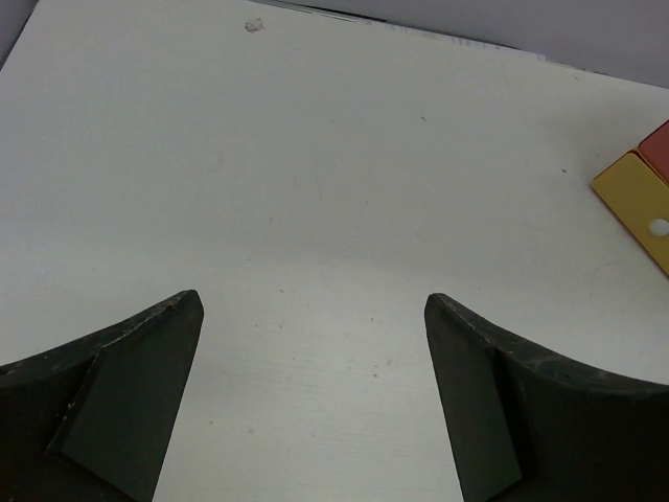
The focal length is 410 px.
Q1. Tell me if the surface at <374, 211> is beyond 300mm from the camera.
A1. Yes

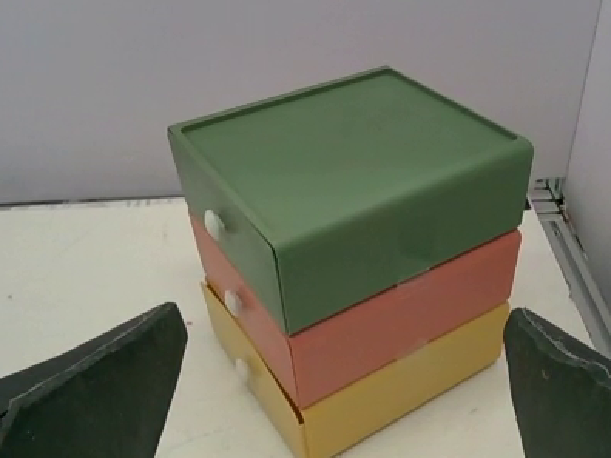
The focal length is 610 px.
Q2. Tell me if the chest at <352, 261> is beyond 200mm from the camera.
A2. Yes

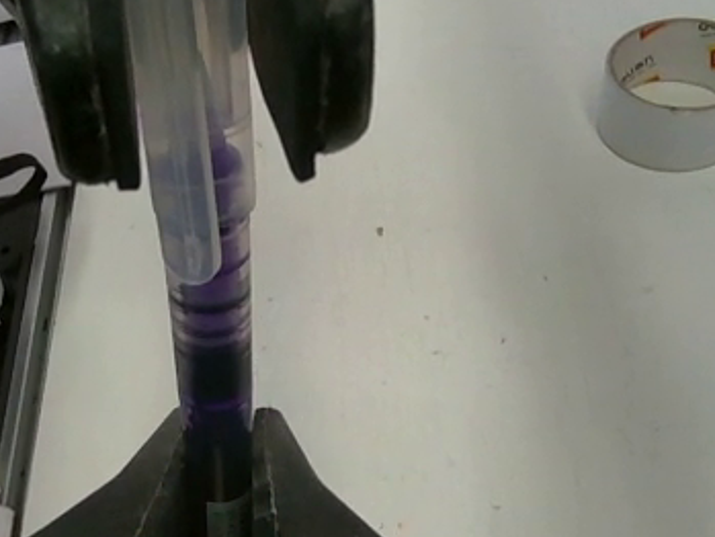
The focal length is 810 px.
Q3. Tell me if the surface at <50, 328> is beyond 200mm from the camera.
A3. Yes

